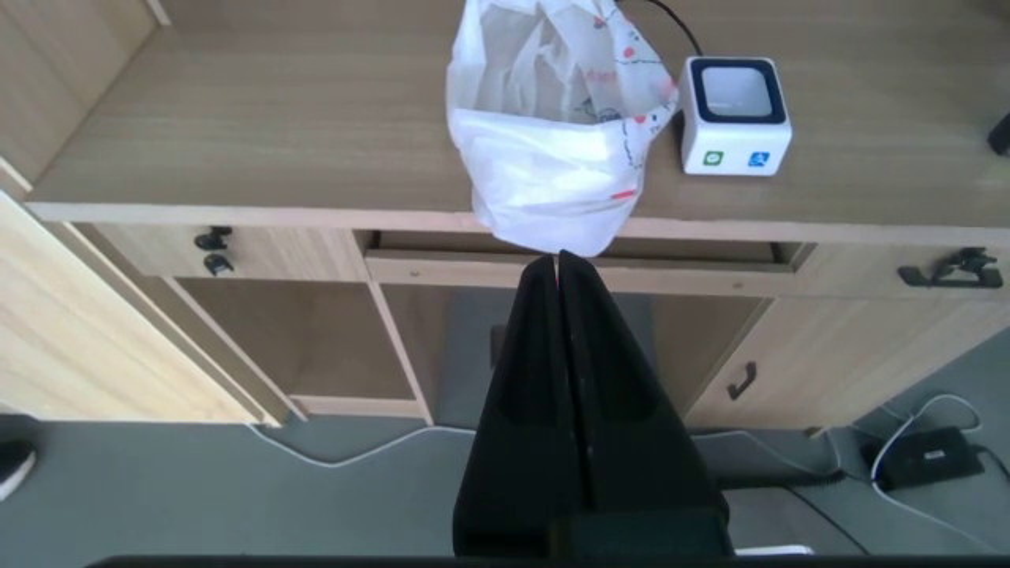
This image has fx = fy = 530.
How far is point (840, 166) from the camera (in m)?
0.565
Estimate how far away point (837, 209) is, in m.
0.530
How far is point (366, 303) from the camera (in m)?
1.173
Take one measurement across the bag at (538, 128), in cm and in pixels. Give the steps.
True size ≈ 19.5 cm
Edges: (450, 128), (662, 128)
Size in pixels = 662 − 450 = 212 px
